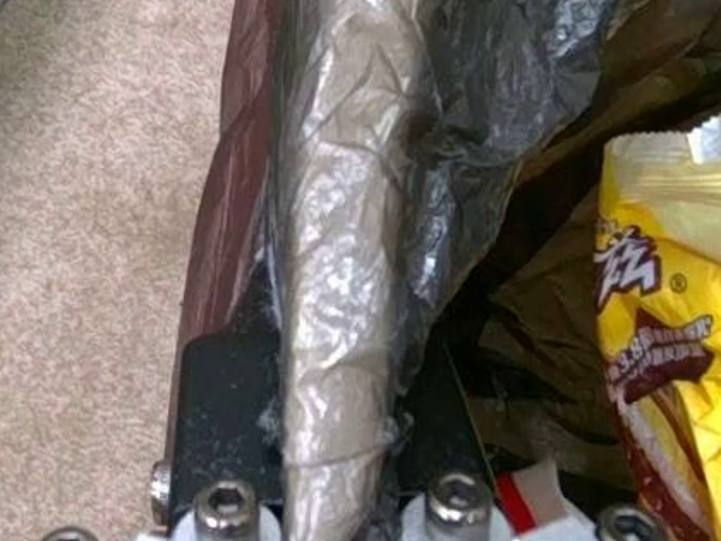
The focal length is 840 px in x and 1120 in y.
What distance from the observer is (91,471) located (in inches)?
17.88

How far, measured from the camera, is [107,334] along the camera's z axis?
0.487m

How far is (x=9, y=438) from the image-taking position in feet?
1.502

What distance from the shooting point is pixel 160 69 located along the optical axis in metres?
0.570

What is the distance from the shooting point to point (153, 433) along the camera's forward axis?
1.526 feet

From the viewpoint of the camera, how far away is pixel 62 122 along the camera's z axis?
548 millimetres

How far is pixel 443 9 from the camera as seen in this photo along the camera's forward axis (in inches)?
4.82
